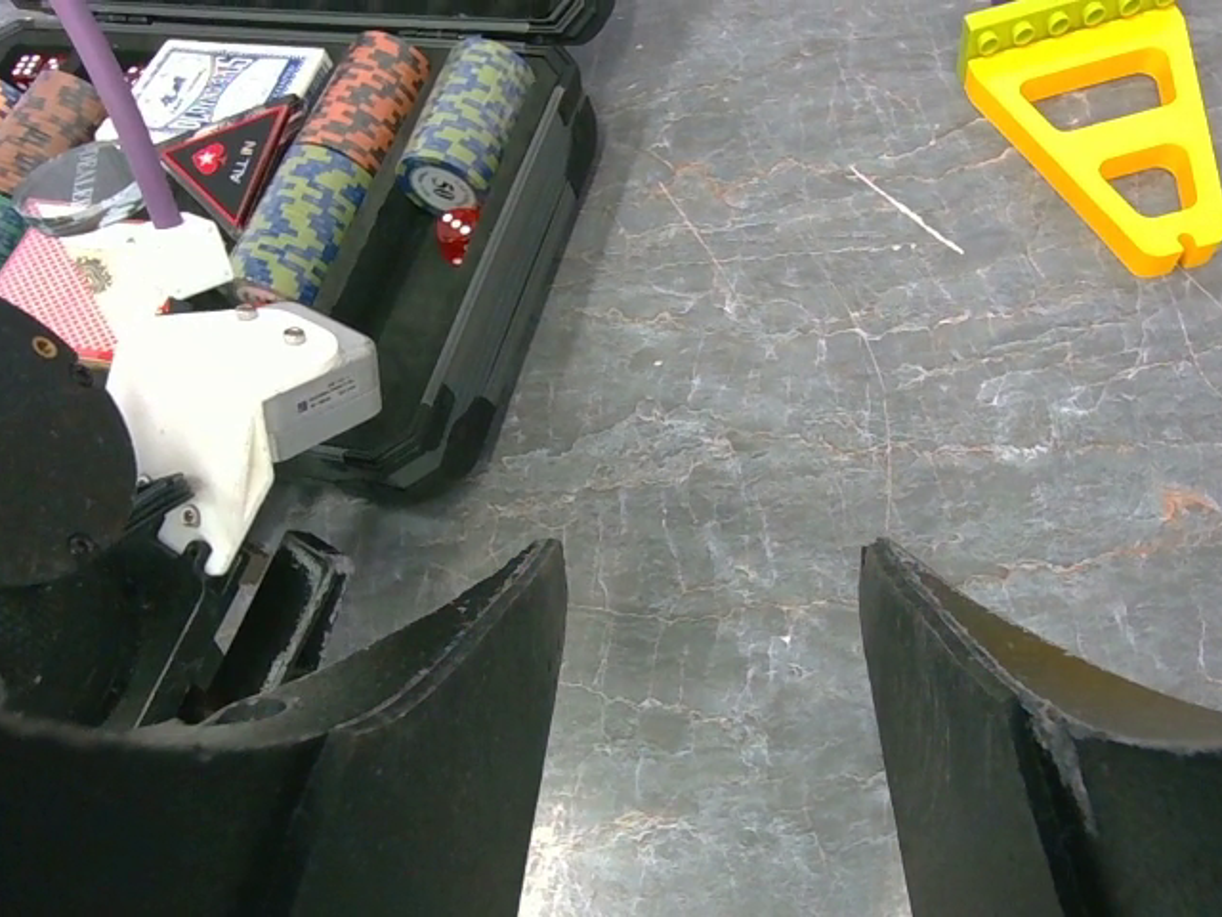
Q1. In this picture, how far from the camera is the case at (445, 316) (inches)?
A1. 12.3 inches.

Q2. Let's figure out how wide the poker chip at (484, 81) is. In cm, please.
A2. 3.4 centimetres.

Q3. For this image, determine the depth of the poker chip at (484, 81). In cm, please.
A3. 34.2 centimetres.

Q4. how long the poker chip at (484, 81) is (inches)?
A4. 3.0 inches.

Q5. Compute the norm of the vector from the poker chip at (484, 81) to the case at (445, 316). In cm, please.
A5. 10.8 centimetres.

